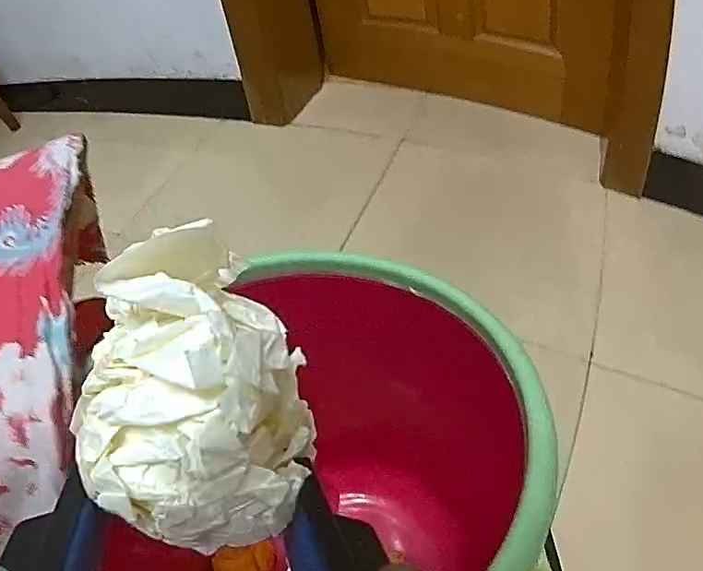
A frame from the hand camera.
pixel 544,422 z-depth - 0.22 metres
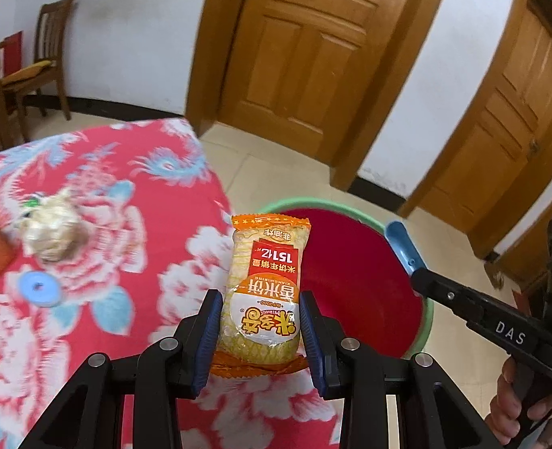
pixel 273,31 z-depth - 1.04 metres
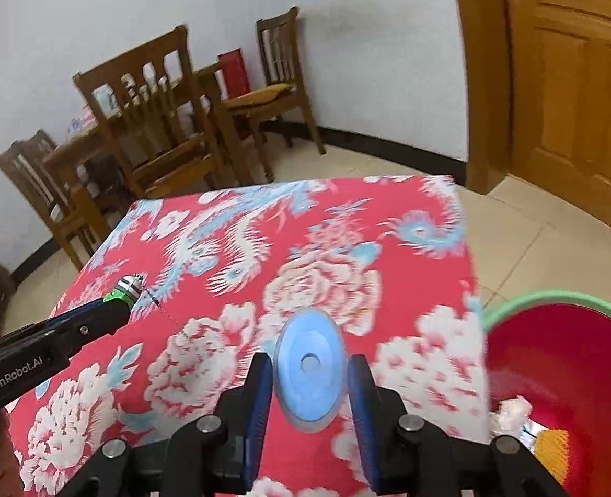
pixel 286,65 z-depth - 1.68 metres
